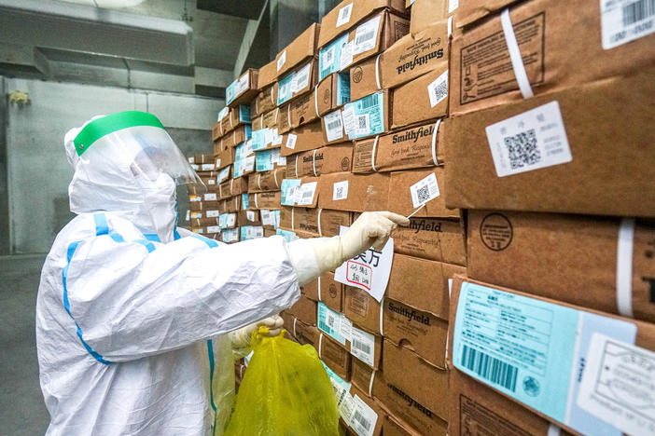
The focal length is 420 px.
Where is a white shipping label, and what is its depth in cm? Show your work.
Location: (529, 141)
Opposite edges: (492, 155), (564, 128)
Size in pixels = sqrt((564 - 492)^2 + (155 - 128)^2) = 77 px
True size ≈ 9.7 cm
Distance from the camera = focal length * true size / size in pixels = 420 * 9.7 / 77 = 52.9 cm
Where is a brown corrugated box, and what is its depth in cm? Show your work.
Location: (401, 149)
Opposite edges: (353, 159), (443, 140)
Size in pixels = sqrt((443 - 353)^2 + (159 - 140)^2) = 92 px
True size ≈ 23.1 cm
Distance from the camera = focal length * true size / size in pixels = 420 * 23.1 / 92 = 105.5 cm
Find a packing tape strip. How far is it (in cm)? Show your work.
Location: (625, 266)
Opposite edges: (624, 316), (626, 218)
Size in pixels = sqrt((626 - 624)^2 + (316 - 218)^2) = 98 px
True size ≈ 11.0 cm
Distance from the camera = focal length * true size / size in pixels = 420 * 11.0 / 98 = 47.1 cm
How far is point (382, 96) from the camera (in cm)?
111.4
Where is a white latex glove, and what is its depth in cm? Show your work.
Location: (342, 244)
Opposite edges: (294, 266), (403, 216)
Size in pixels = sqrt((403 - 294)^2 + (266 - 216)^2) = 120 px
True size ≈ 26.0 cm
Distance from the camera = focal length * true size / size in pixels = 420 * 26.0 / 120 = 91.0 cm
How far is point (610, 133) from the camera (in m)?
0.469
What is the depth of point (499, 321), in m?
0.565
